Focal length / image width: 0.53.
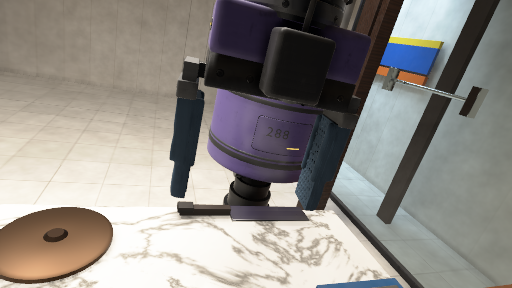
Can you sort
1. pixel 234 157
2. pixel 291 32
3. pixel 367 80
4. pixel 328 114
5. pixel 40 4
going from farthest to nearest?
pixel 40 4 > pixel 367 80 > pixel 234 157 > pixel 328 114 > pixel 291 32

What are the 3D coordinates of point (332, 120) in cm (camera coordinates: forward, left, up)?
(20.7, -5.7, 1.7)

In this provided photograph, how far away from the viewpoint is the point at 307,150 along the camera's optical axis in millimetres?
230

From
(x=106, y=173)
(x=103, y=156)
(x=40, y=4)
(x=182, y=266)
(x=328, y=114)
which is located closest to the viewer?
(x=328, y=114)

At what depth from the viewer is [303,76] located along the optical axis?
0.148 m

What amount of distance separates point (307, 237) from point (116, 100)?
3.581 m

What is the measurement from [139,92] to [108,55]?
618 mm

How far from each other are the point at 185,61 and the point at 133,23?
4209mm

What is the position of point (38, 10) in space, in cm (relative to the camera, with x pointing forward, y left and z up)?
(338.7, 265.4, 162.9)

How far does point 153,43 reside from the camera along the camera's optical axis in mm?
3893

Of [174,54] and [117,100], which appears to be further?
[174,54]

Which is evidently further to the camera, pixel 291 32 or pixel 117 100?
pixel 117 100

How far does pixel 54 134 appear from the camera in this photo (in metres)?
2.327

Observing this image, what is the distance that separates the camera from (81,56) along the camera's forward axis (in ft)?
12.163

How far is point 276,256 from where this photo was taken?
48.9cm

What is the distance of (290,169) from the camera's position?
739mm

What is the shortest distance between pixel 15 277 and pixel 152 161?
2036 millimetres

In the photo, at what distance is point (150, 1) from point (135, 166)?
8.554 ft

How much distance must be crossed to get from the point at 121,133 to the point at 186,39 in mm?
1962

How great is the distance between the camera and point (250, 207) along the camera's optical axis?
0.603 meters

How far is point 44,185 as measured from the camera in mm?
1705

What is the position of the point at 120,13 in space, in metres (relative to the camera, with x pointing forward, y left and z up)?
(3.640, 1.777, 1.711)
